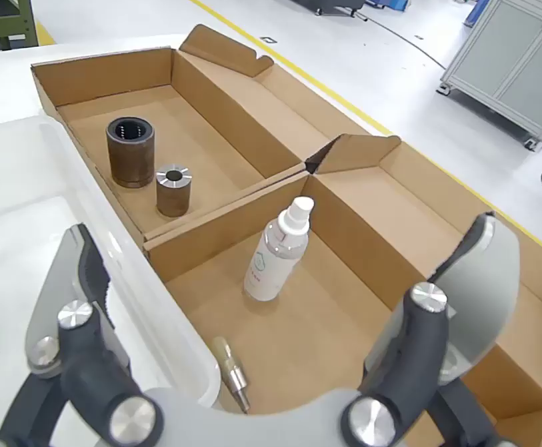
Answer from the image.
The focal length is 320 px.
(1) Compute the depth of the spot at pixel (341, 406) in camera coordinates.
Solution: 6.3 cm
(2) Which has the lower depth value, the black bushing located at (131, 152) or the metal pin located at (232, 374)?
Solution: the metal pin
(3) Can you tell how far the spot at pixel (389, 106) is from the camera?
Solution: 205.0 cm
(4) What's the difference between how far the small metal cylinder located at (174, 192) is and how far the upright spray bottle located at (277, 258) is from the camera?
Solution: 6.8 cm
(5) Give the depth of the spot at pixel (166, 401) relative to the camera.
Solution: 6.3 cm
